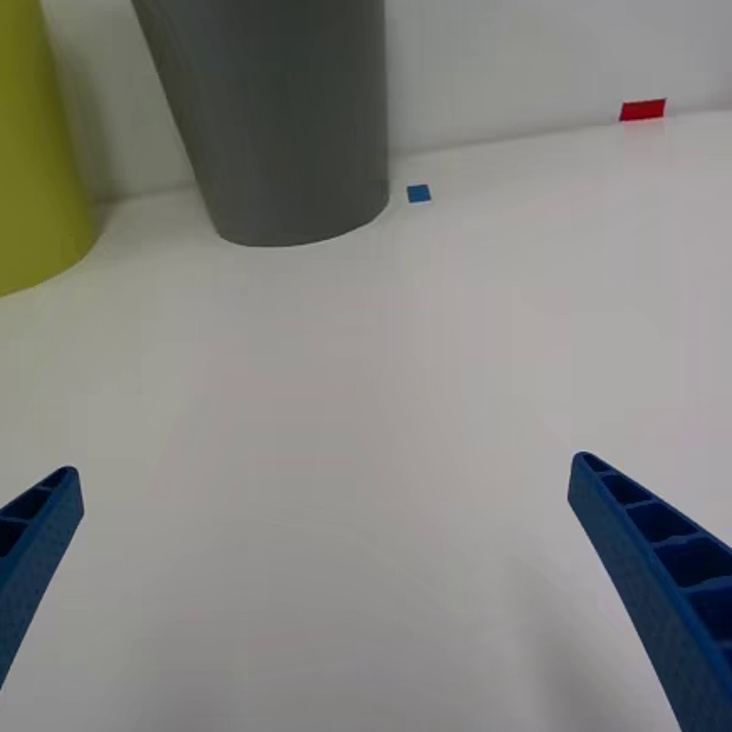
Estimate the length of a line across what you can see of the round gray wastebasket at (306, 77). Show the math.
Actual size: about 16.5 cm
Endpoints: (168, 101), (383, 64)
Size in pixels = sqrt((383 - 168)^2 + (101 - 64)^2) = 218 px
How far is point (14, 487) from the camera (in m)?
0.33
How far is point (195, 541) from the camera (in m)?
0.28
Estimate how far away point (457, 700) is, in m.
0.21
